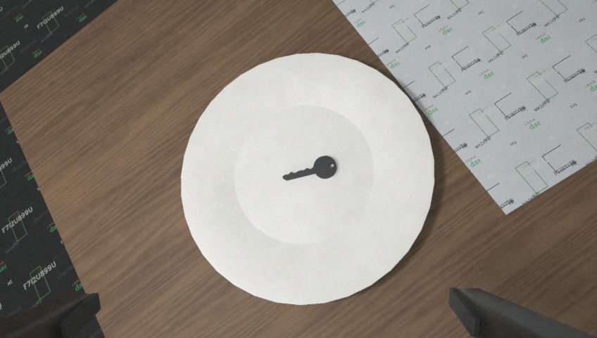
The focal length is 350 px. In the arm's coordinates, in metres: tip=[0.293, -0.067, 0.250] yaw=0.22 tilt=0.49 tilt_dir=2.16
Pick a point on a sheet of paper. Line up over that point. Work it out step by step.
Sheet of paper: pixel (495, 82)
Where the gripper would land: (338, 272)
Gap right in the image ≈ 0.154 m
Gap up in the image ≈ 0.170 m
Image right, in the arm's axes = (cos(yaw), sin(yaw)) = (cos(0.22), sin(0.22)) = (0.976, 0.218)
Image up, in the arm's axes = (-sin(yaw), cos(yaw)) = (-0.218, 0.976)
Move = gap right * image right + gap up * image up = 0.154 * (0.976, 0.218) + 0.170 * (-0.218, 0.976) = (0.113, 0.199) m
Target = tip + move = (0.293, -0.067) + (0.113, 0.199) = (0.406, 0.132) m
Length of the move = sqrt(0.113^2 + 0.199^2) = 0.229 m
Lined up to begin with (within 0.02 m)? 0.229 >= 0.02, so no
